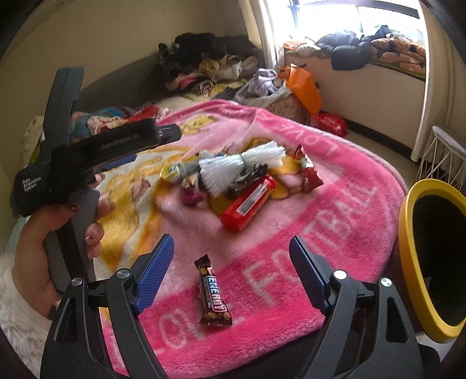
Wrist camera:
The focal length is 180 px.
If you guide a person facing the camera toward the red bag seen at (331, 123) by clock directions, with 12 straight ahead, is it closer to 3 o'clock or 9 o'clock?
9 o'clock
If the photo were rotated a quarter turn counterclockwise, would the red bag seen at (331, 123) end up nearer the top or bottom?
top
